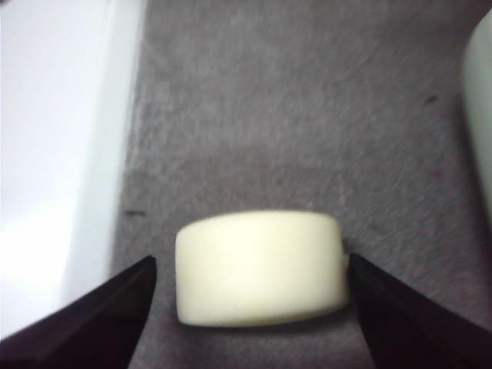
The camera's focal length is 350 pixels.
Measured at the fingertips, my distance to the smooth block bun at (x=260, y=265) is 1.5 centimetres.
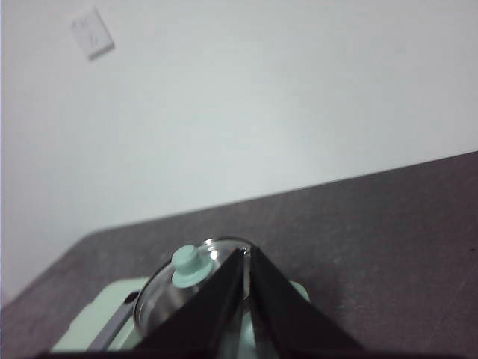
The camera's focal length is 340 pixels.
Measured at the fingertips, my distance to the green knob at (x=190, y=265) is 25.1 centimetres.
